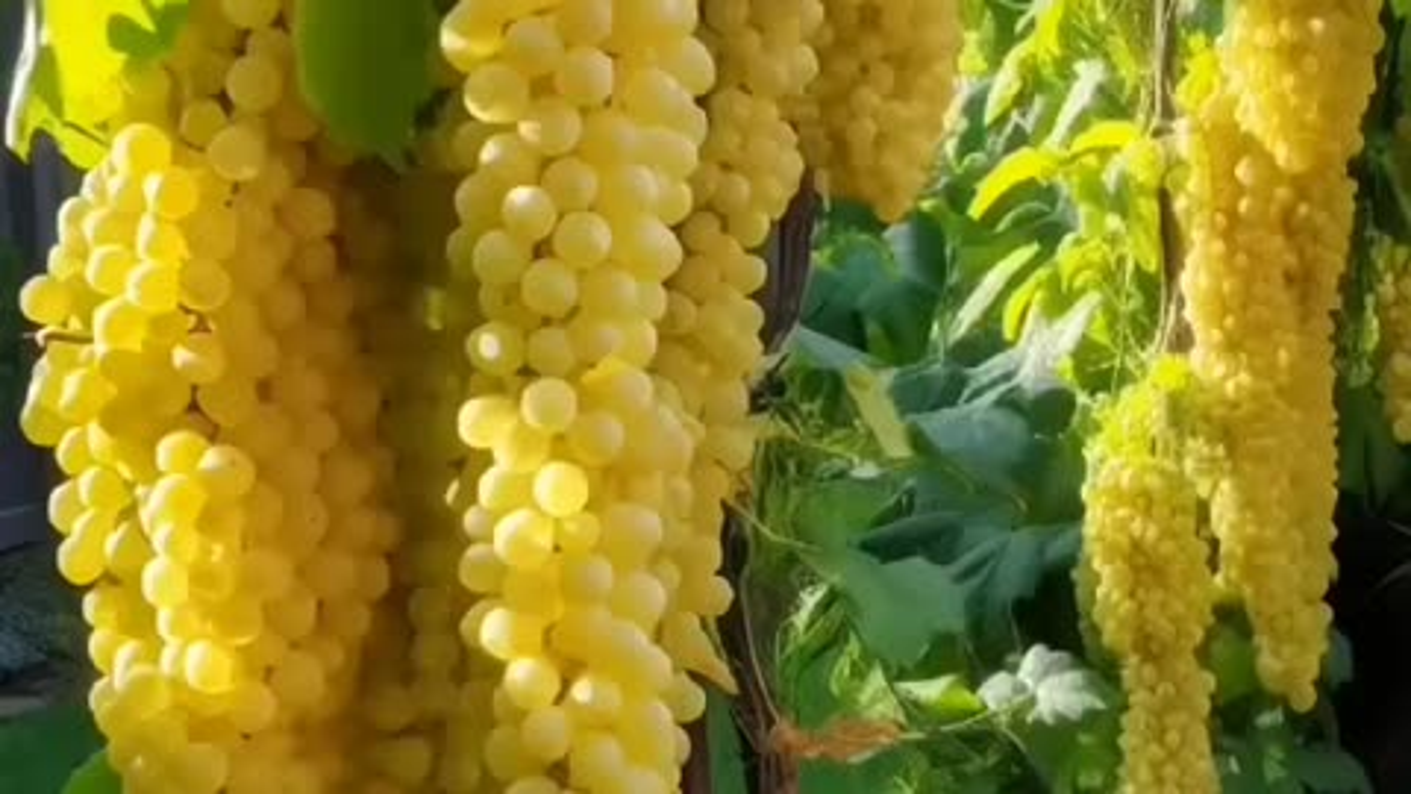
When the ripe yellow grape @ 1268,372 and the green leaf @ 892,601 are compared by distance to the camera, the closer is the green leaf.
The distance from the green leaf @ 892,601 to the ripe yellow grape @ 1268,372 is 0.63 m.
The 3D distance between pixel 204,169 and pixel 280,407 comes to 0.10 m.
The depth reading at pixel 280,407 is 1.55 m.
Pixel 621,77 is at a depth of 1.52 m.
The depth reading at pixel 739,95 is 1.68 m.
